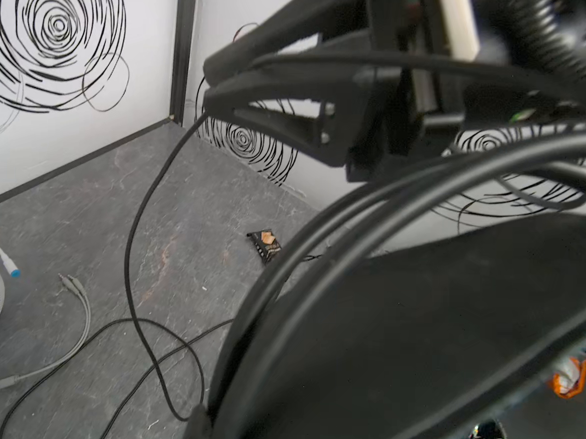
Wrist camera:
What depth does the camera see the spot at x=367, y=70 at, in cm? 13.4 centimetres
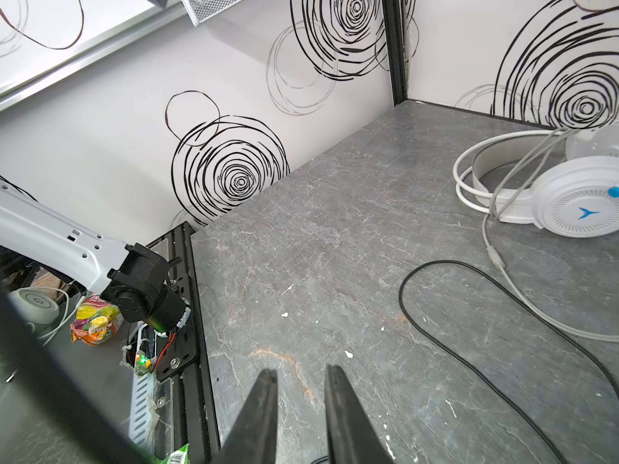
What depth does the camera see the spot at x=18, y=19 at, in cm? 42.0 centimetres
